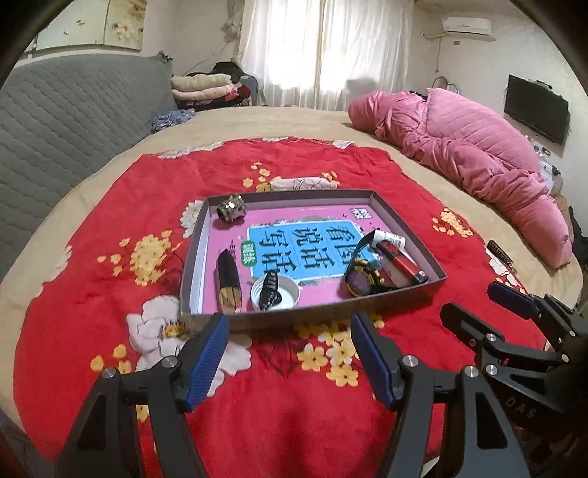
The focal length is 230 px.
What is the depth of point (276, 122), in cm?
97.2
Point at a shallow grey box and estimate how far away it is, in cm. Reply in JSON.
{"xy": [312, 313], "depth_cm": 20.7}
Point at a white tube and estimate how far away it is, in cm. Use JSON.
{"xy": [381, 236], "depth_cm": 29.5}
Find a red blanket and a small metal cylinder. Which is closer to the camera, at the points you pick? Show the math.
Red blanket: at (330, 404), depth ≈ 16.2 cm
Small metal cylinder: at (230, 207), depth ≈ 31.2 cm
Comparison: 16.2 < 31.2
Answer: red blanket
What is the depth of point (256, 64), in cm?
186.7
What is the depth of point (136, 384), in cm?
6.1
